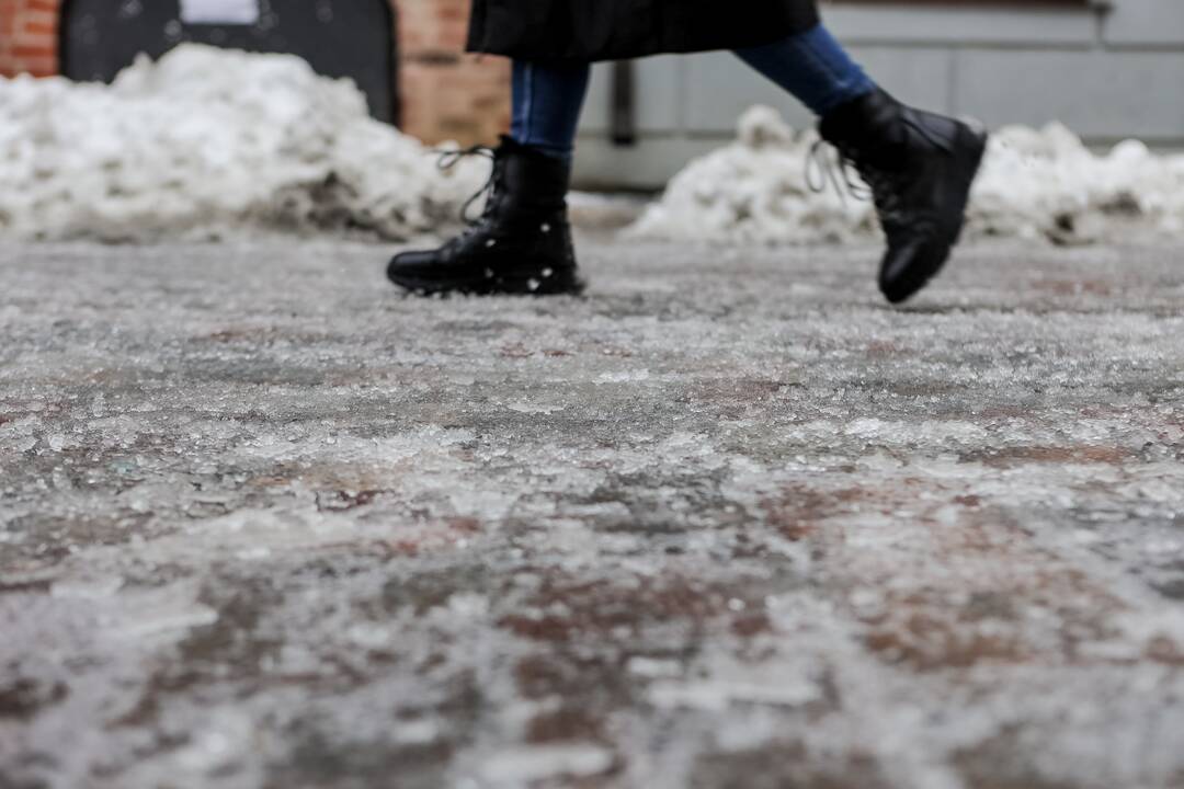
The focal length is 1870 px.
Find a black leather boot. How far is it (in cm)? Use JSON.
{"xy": [909, 180], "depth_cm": 258.1}
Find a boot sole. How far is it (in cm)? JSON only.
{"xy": [497, 285], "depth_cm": 279.1}
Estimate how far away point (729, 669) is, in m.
1.439
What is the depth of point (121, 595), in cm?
152.6
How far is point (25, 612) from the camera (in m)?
1.508
